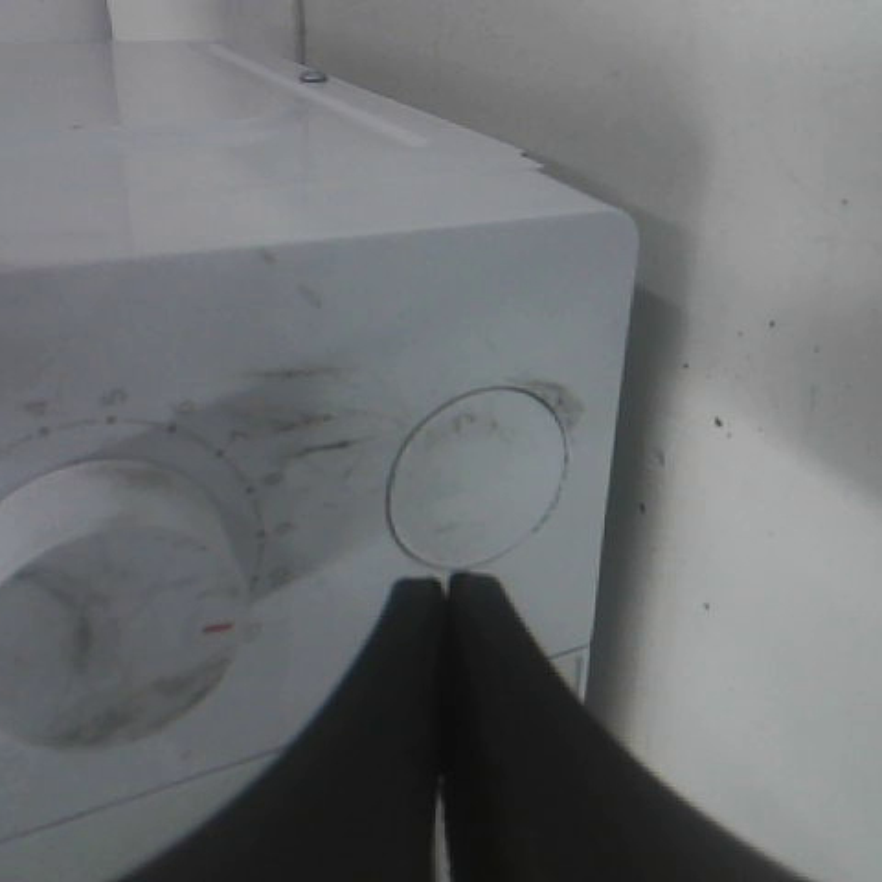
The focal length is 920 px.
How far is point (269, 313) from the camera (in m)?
0.132
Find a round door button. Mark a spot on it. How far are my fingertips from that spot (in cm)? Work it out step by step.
Where the fingertips would meet: pixel (441, 644), depth ≈ 12.0 cm
Round door button: pixel (478, 474), depth ≈ 16.0 cm
Forward = object depth - fingertip depth = 16.0 - 12.0 = 4.0 cm
Right of the fingertips ≈ 0.7 cm
Down from the fingertips ≈ -1.9 cm
Distance = sqrt(forward^2 + right^2 + down^2) = sqrt(4.0^2 + 0.7^2 + (-1.9)^2) = 4.5 cm
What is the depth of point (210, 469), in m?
0.137
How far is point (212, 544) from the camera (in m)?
0.125
